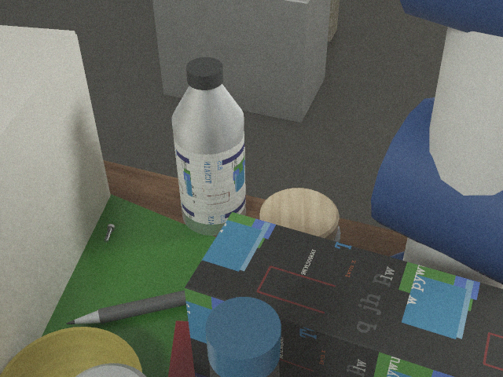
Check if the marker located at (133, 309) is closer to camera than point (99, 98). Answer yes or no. Yes.
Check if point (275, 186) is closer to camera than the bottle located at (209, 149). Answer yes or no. No.
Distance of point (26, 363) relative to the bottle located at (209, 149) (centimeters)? 21.9 cm.
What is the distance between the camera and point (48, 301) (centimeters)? 53.7 cm.
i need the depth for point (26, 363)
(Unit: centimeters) 48.4 cm.
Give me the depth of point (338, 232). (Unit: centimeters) 48.6 cm.
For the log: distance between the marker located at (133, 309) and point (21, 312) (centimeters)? 8.9 cm.
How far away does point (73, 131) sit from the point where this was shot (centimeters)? 55.1 cm.
